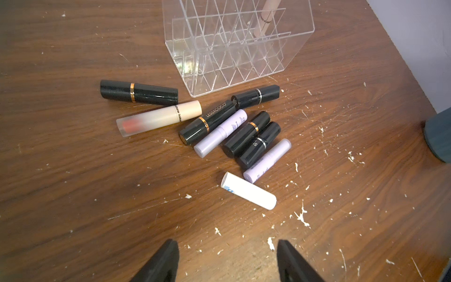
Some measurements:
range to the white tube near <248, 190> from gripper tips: 4 inches
